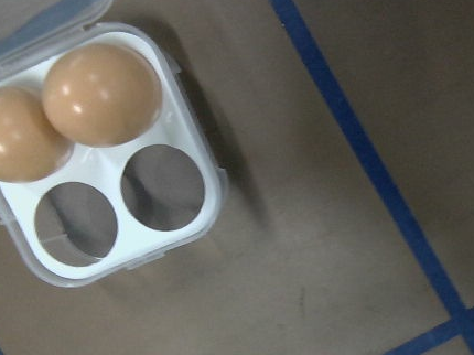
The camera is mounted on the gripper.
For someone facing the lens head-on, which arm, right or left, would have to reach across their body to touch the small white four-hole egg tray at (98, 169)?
left
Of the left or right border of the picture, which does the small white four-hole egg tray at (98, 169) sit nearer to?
left
